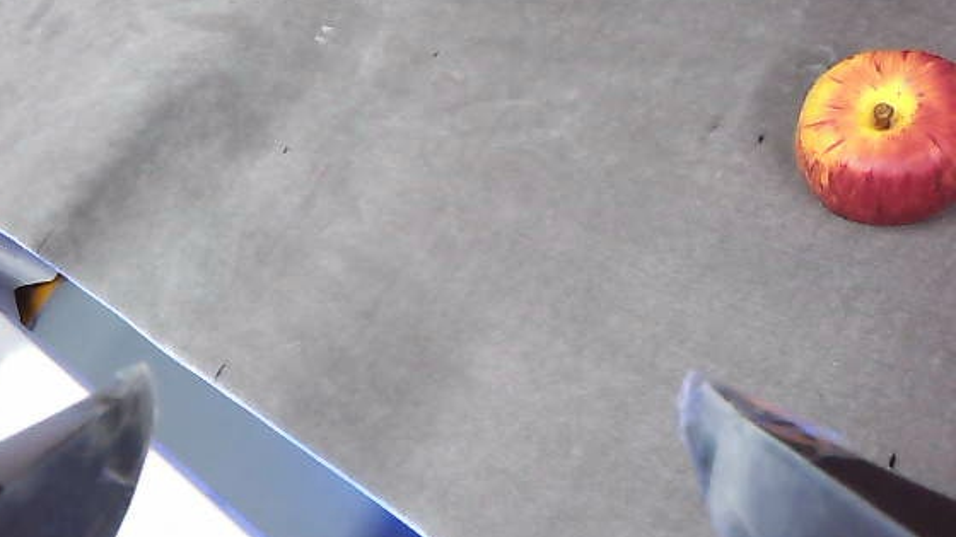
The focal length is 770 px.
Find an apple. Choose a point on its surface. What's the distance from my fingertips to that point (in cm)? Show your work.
Where the fingertips would meet: at (422, 394), depth ≈ 13.4 cm
Apple: at (878, 113), depth ≈ 31.2 cm
Ahead = object depth − fingertip depth = 31.2 − 13.4 = 17.8 cm
Right of the fingertips ≈ 18.3 cm
Down from the fingertips ≈ -8.0 cm
Straight-line distance = √(ahead² + right² + down²) = √(17.8² + 18.3² + (-8.0)²) = 26.8 cm
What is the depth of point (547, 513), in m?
0.35
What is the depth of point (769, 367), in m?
0.34
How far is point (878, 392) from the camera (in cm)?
32.2
